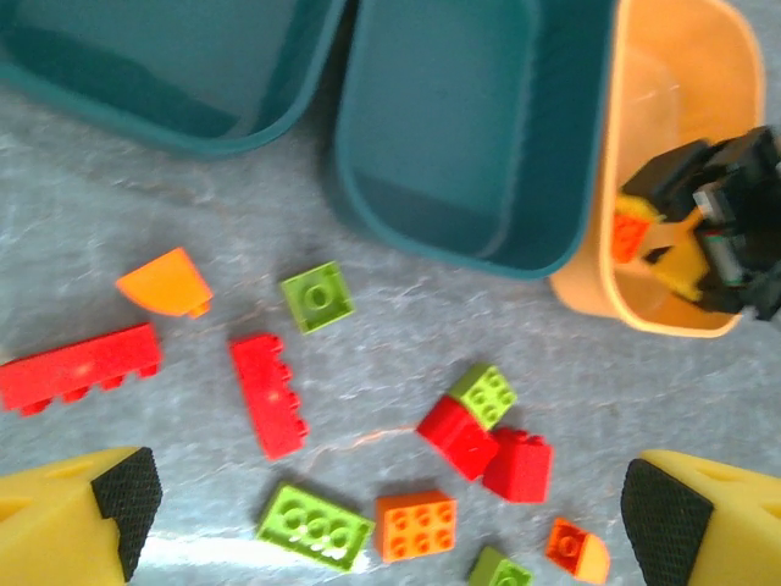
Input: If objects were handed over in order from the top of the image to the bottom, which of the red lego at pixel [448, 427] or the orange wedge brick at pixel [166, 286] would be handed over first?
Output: the orange wedge brick
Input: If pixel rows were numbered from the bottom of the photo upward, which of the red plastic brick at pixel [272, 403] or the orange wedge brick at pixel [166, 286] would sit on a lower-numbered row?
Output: the red plastic brick
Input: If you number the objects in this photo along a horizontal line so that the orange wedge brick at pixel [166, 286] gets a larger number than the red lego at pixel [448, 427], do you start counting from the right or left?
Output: right
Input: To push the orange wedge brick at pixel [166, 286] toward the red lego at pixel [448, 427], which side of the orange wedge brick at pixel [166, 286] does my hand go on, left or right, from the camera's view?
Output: left
